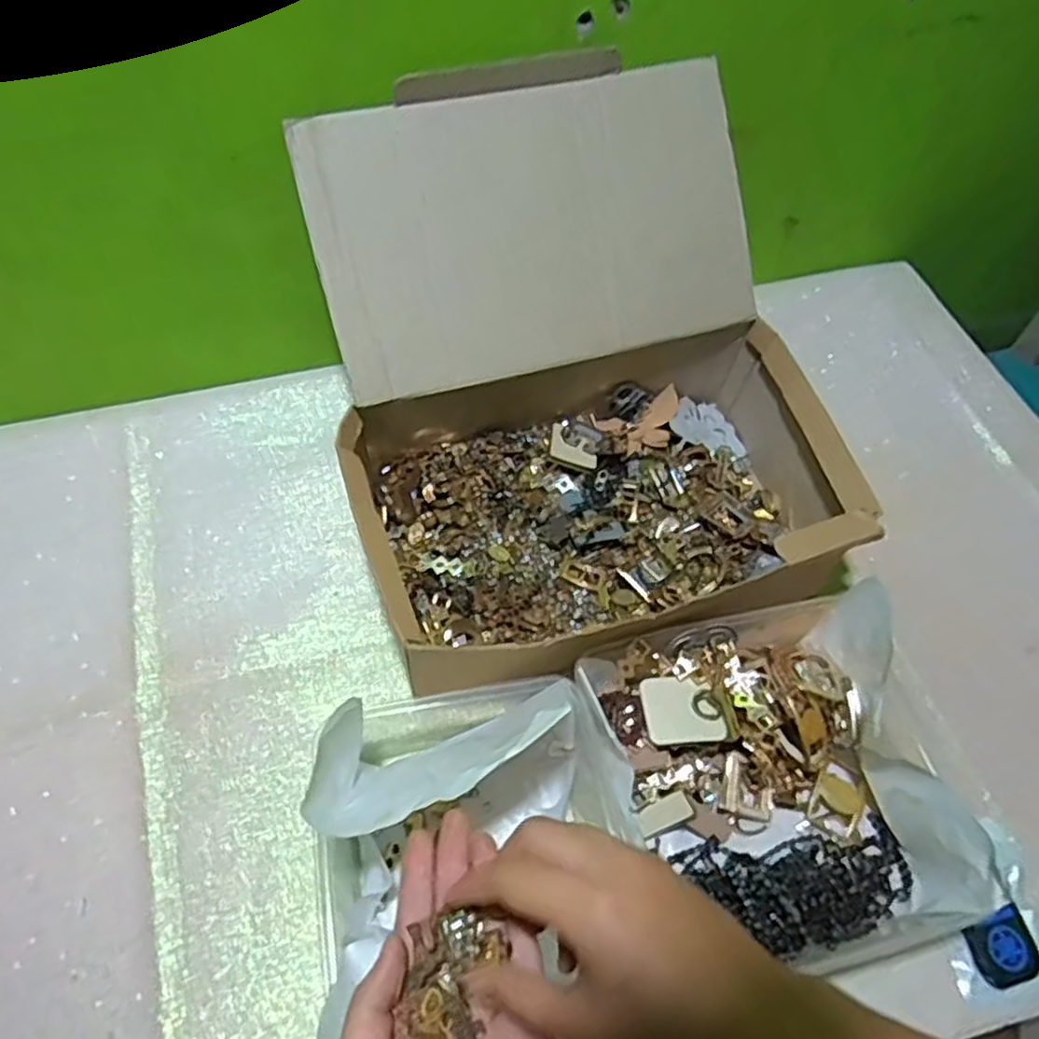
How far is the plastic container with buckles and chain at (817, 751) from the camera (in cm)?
45.7
